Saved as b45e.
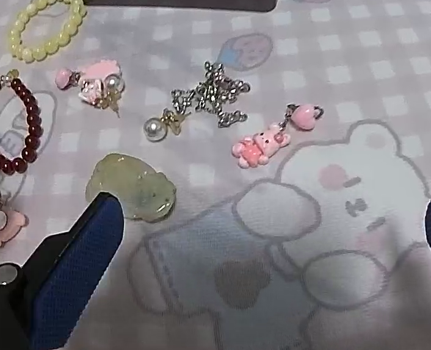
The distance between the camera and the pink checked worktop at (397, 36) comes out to 0.188 metres.
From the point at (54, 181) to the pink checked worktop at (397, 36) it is 0.205 metres.
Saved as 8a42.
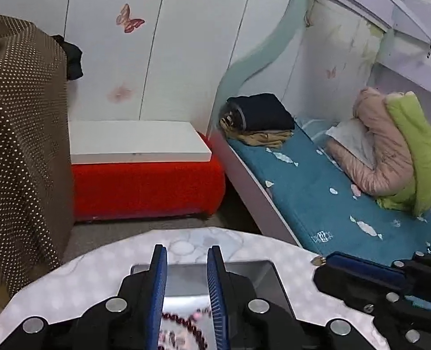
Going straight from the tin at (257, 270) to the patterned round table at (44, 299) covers 0.230 metres.
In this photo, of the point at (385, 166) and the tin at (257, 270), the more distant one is the point at (385, 166).
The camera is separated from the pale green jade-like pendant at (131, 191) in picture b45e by 0.170 metres.
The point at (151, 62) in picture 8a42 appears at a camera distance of 1.149 metres.
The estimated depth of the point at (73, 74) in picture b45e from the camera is 0.205 metres.
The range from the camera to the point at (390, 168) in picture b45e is 0.157 metres.
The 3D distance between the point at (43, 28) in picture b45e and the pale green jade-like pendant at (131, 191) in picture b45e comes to 0.157 metres.
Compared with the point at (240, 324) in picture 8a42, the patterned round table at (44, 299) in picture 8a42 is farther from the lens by 0.149 metres.
